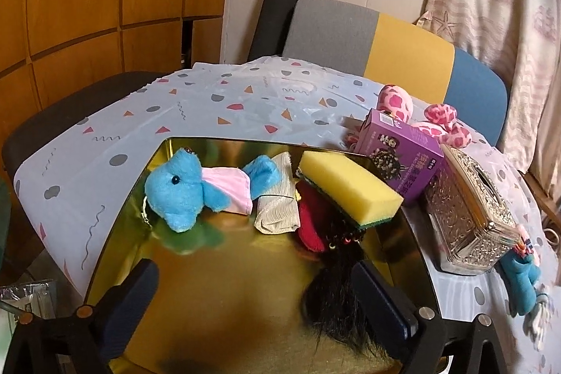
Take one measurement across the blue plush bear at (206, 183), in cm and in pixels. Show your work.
Actual span ≈ 14.0 cm
Opposite edges: (147, 199), (275, 165)
Span in the image = √((275 - 147)² + (199 - 165)²) = 132 px
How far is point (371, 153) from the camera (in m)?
0.292
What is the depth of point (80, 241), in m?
0.215
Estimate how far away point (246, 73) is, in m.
0.646
